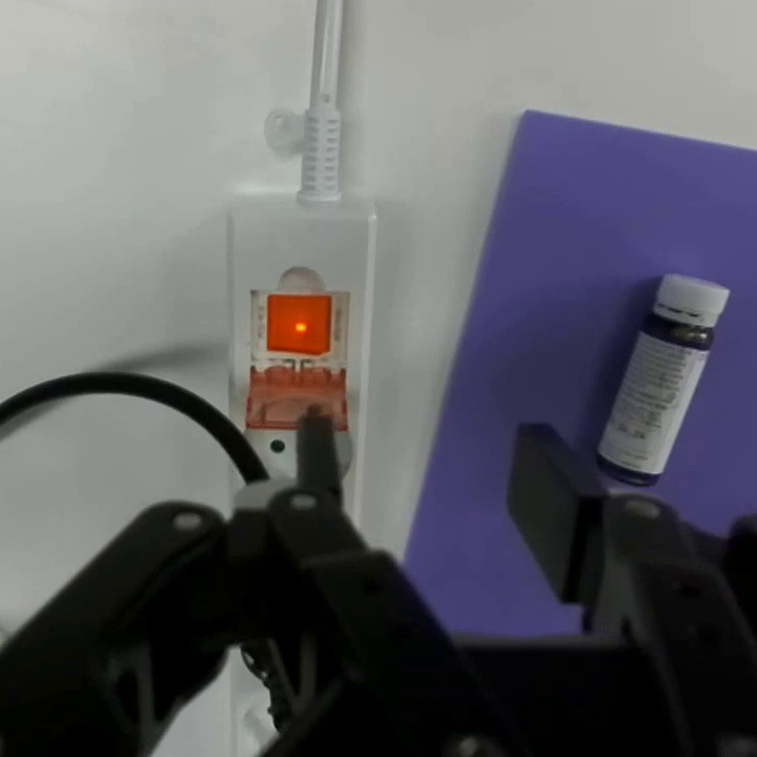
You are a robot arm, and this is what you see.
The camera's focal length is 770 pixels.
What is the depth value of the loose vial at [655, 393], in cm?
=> 28.5 cm
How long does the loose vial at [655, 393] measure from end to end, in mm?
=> 79 mm
